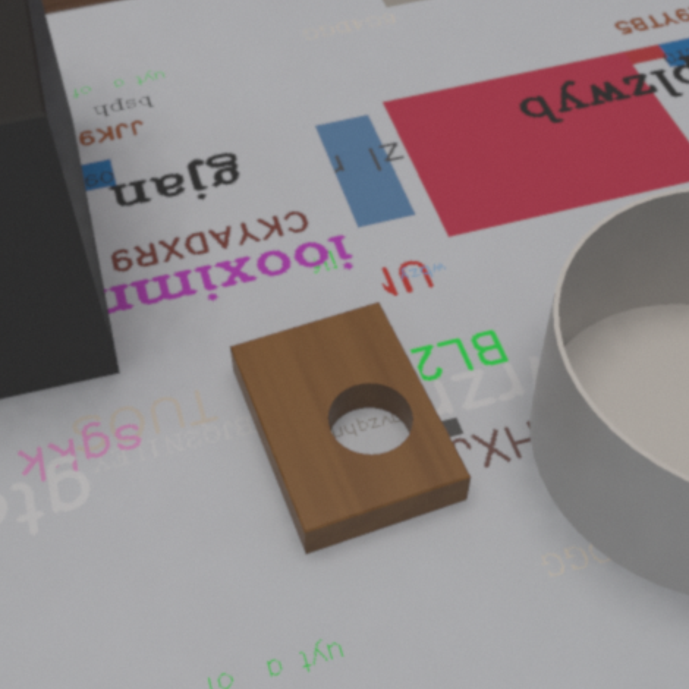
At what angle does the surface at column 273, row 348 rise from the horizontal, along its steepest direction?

0°

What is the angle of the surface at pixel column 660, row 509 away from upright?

1°

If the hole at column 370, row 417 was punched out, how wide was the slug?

2.2 centimeters

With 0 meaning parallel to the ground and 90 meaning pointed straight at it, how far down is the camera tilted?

53°

